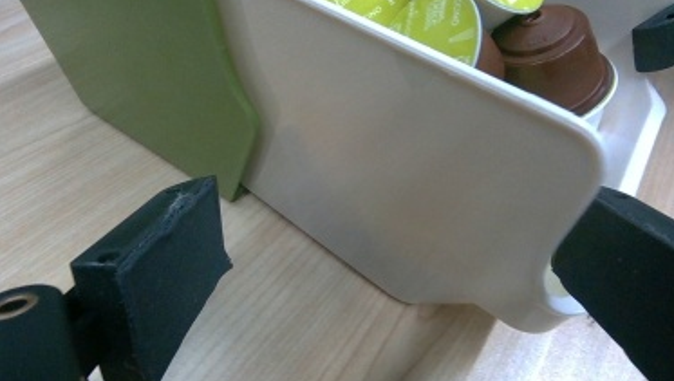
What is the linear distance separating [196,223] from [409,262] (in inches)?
2.97

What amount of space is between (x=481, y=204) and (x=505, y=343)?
9.3cm

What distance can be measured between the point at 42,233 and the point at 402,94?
183 mm

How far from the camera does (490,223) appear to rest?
0.293ft

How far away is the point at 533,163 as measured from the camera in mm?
72

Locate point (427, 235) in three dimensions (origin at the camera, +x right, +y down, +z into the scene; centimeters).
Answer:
(2.5, 1.3, 10.9)

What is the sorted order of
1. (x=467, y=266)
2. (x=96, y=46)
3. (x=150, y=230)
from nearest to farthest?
(x=150, y=230)
(x=467, y=266)
(x=96, y=46)

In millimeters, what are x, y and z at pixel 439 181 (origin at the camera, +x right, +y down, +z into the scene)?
(24, -2, 91)

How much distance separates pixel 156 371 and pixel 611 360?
16.5 cm

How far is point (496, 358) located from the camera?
149 mm

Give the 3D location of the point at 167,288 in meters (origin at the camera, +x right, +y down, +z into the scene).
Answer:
(-0.029, 0.017, 0.069)

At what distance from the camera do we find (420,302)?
15.1 cm

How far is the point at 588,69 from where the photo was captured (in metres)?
0.146

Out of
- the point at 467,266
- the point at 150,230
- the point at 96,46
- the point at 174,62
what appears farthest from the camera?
the point at 96,46

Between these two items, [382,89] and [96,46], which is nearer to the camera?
[382,89]

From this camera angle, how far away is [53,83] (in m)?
0.251

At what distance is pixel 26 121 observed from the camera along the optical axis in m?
0.228

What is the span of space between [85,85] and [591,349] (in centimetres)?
26.5

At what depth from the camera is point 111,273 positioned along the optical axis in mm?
57

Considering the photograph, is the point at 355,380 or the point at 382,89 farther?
the point at 355,380

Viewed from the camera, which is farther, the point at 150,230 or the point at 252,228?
the point at 252,228

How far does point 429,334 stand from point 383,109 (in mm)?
105

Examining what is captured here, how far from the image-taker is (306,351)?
15.1cm
